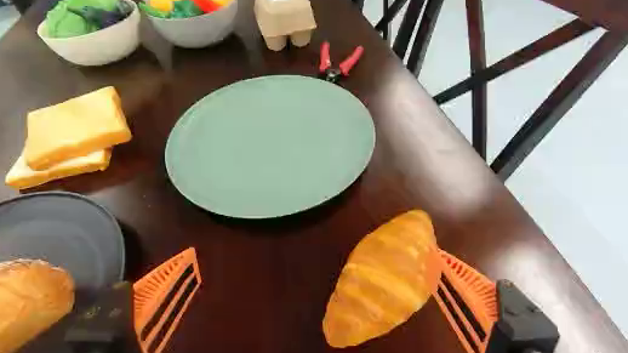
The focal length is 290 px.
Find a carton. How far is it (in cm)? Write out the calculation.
Pixel: (283, 12)
Edge pixels: (255, 20), (311, 10)
Size in the image = √((311 − 255)² + (20 − 10)²) = 57 px
Actual size ≈ 9.7 cm
Distance from the camera = focal length × actual size / size in the image = 290 × 9.7 / 57 = 49.4 cm
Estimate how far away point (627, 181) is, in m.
1.226
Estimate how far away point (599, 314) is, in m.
0.230
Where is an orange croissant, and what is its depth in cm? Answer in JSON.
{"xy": [380, 280], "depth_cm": 21.4}
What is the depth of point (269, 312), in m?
0.244
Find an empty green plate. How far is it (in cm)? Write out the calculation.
Pixel: (270, 151)
Edge pixels: (166, 167), (373, 126)
Size in the image = √((373 − 166)² + (167 − 126)²) = 211 px
Actual size ≈ 24.9 cm
Distance from the camera = focal length × actual size / size in the image = 290 × 24.9 / 211 = 34.2 cm
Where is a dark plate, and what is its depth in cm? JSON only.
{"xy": [58, 228], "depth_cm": 29.8}
